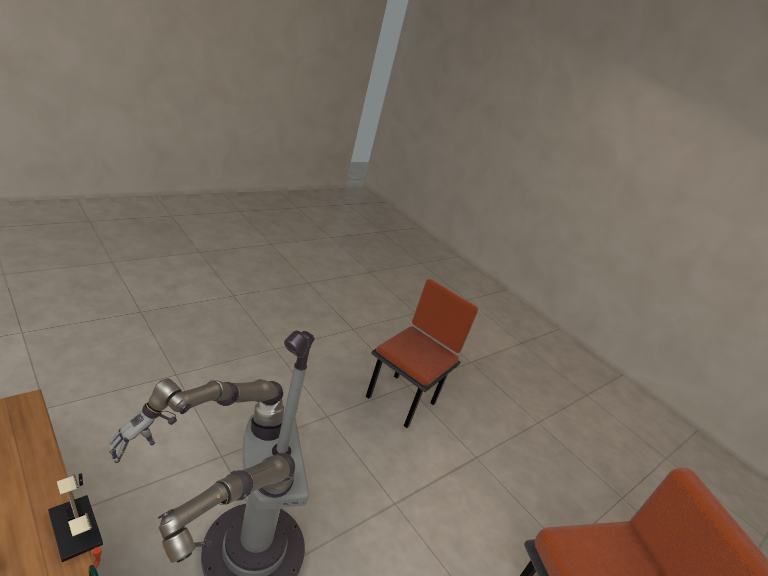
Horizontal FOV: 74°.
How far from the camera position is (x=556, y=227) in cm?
550.8

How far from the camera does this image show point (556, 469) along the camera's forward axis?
3849 mm

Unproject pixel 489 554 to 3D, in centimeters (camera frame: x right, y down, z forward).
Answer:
(64.3, 162.4, 310.6)

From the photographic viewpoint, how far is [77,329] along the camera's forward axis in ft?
12.501

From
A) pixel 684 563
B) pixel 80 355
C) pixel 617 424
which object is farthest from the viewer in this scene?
pixel 617 424

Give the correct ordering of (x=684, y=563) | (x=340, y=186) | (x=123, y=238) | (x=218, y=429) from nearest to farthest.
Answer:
(x=684, y=563)
(x=218, y=429)
(x=123, y=238)
(x=340, y=186)

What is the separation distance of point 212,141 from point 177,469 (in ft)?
13.454

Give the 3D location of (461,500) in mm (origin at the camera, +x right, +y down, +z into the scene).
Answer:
(515, 1413, 3389)

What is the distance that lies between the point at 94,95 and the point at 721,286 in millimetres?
6057

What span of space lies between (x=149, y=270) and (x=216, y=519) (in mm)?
2636

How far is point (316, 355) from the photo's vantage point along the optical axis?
4251 mm

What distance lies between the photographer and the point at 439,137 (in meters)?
6.574

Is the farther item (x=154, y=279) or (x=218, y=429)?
(x=154, y=279)

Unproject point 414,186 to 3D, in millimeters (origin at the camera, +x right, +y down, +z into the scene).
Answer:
(422, -1406, 7059)

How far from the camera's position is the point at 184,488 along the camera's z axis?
2965 millimetres

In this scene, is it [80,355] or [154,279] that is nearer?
[80,355]

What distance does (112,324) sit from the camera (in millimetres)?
3948

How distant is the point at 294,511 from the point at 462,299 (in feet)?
5.846

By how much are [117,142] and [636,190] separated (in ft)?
17.163

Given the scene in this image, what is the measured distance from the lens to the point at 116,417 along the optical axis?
3.253 m

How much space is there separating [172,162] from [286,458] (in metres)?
4.741

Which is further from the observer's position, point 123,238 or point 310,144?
point 310,144

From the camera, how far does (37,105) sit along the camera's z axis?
4733 millimetres
